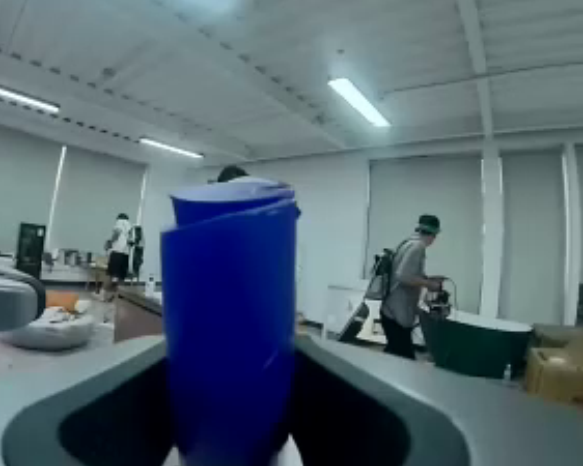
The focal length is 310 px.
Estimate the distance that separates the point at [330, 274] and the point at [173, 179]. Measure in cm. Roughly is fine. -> 370 cm.
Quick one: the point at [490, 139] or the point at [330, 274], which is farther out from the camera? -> The point at [330, 274].
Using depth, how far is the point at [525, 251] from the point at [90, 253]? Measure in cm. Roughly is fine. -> 679 cm.
